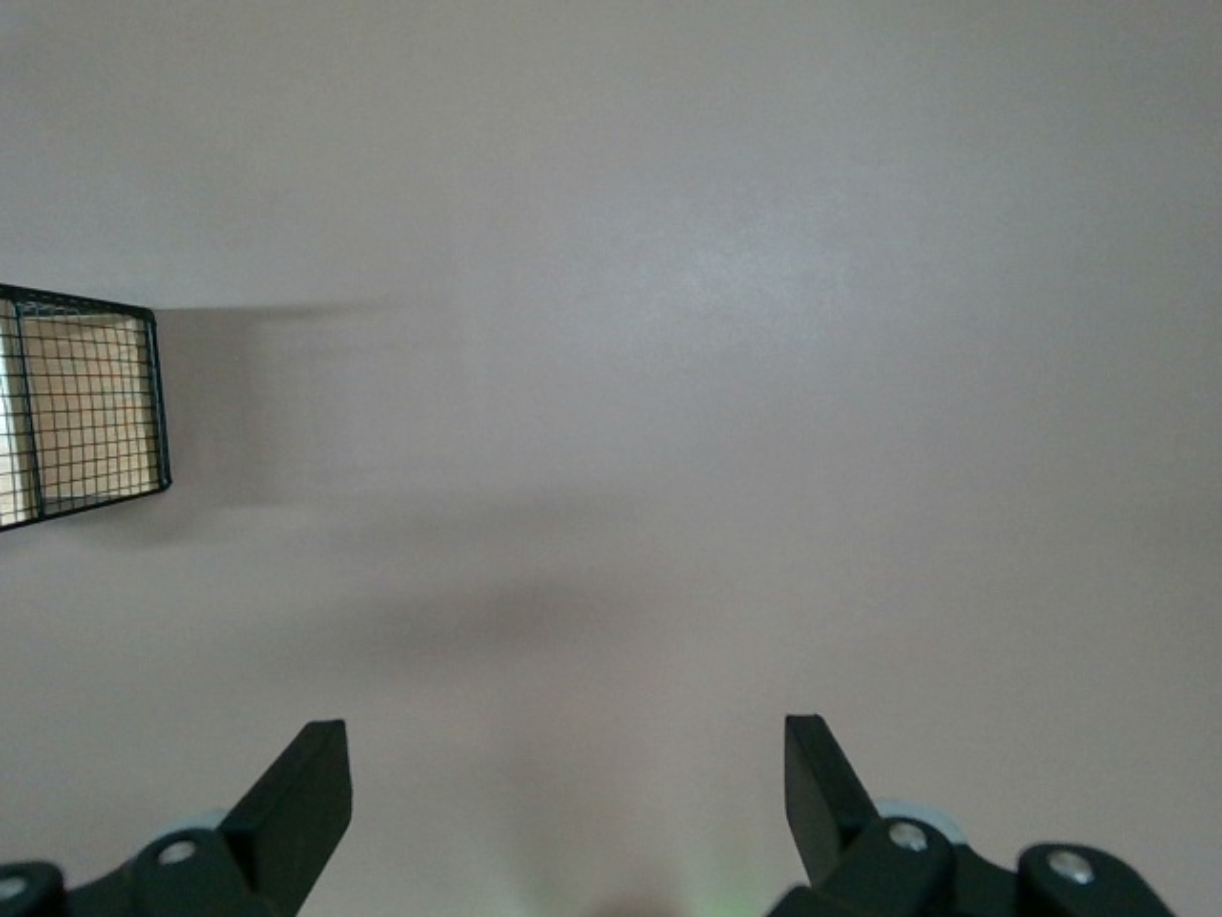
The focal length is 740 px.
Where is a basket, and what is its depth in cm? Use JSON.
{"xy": [84, 405], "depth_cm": 55.7}
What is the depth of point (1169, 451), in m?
0.63
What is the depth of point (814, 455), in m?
0.64
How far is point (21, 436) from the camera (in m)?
0.49
